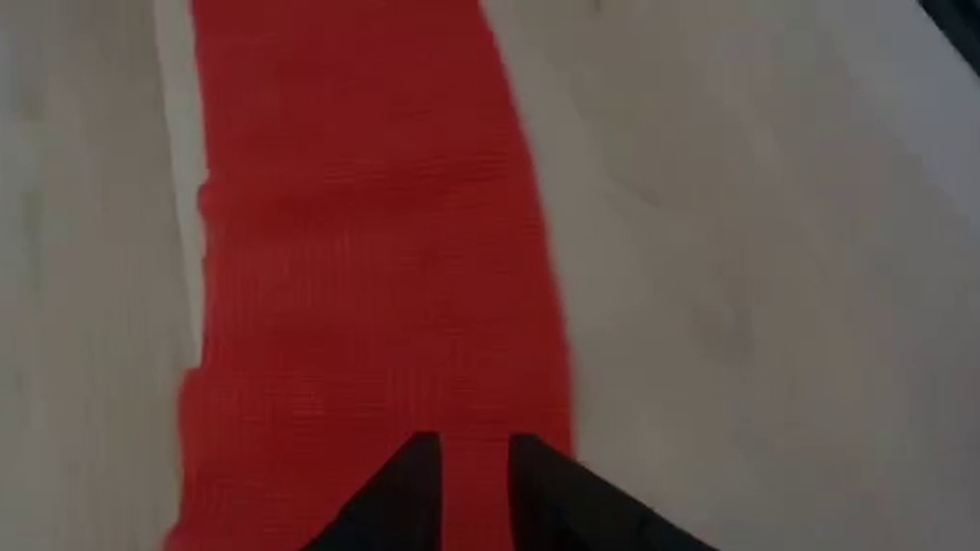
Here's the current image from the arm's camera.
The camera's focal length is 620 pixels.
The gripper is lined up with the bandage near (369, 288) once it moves 24mm left and 15mm up.
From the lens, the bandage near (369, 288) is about 163mm away.
